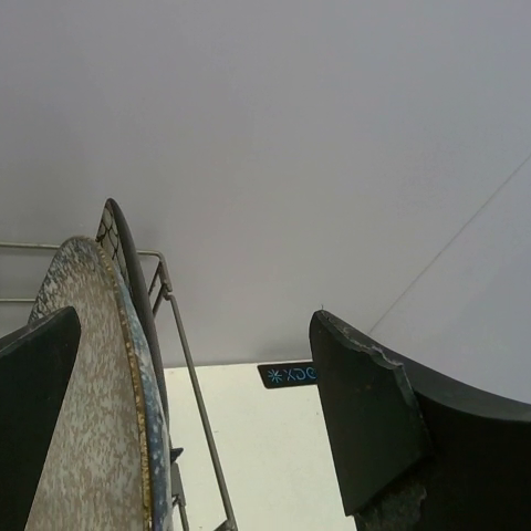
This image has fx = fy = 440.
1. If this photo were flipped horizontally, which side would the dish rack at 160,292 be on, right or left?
right
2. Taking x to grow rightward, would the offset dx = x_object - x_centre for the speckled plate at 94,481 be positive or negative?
negative
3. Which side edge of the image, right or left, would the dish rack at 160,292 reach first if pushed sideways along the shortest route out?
left
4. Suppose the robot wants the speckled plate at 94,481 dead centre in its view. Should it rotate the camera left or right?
left
